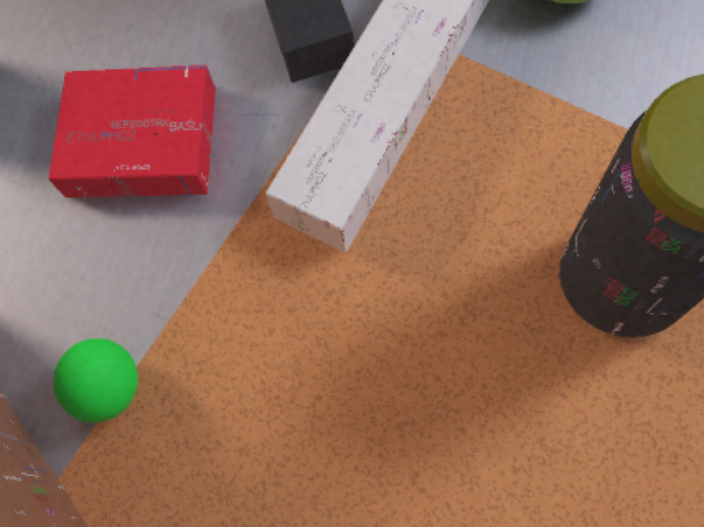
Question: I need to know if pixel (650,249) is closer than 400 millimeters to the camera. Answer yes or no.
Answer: Yes.

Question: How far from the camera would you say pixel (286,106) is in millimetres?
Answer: 479 millimeters.

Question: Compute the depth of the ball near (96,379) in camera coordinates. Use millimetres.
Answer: 388 millimeters.

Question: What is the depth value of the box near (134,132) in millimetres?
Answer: 448 millimeters.

